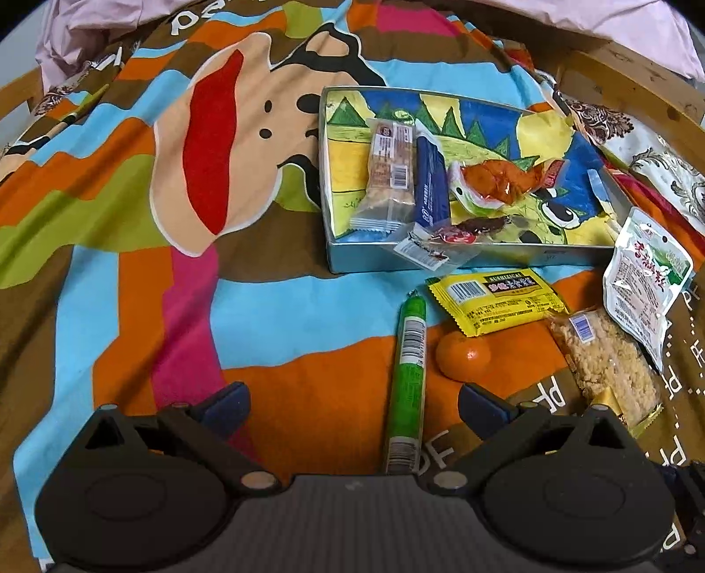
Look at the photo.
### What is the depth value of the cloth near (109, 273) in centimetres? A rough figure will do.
17

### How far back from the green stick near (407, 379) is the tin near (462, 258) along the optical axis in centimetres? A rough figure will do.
3

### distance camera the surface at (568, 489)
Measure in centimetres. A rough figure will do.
5

